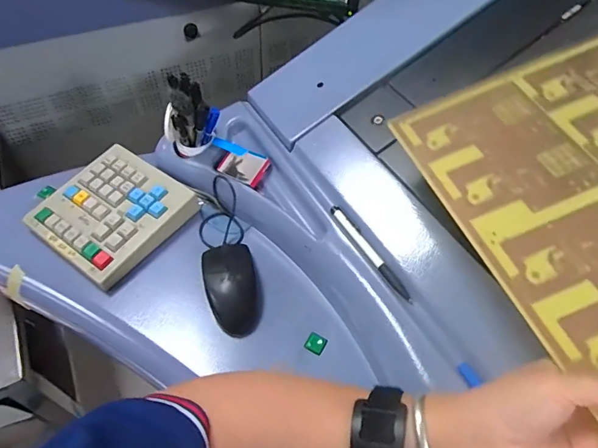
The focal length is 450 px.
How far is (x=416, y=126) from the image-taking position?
442 millimetres

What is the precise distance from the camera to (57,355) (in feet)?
2.733

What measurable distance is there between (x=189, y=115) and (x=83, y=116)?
592 millimetres

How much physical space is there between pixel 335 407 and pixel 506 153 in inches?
10.48

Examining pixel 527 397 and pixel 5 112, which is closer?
pixel 527 397

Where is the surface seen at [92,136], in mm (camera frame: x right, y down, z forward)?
(-485, -206, 1056)

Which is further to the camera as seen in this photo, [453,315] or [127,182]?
[127,182]

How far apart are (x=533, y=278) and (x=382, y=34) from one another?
427 millimetres

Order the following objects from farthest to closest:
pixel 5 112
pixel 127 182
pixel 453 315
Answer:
pixel 5 112 > pixel 127 182 > pixel 453 315

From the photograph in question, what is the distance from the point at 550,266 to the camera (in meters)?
0.344

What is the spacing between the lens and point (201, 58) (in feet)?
3.455

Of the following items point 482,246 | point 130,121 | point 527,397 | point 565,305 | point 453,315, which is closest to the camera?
point 527,397

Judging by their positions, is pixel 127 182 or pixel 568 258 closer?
pixel 568 258

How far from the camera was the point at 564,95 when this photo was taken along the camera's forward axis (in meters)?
0.426

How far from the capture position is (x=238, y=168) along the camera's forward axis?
0.602m

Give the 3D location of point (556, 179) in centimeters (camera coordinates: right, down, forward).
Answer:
(22.0, -3.8, 38.2)

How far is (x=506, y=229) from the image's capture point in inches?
14.48

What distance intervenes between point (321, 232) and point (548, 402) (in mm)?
285

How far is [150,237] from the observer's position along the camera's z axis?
54.8cm

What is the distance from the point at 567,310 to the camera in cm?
32.4

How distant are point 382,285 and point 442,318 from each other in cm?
6.9

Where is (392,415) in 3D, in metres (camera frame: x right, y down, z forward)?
(0.063, 0.129, 0.301)

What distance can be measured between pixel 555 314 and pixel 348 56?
0.451 meters
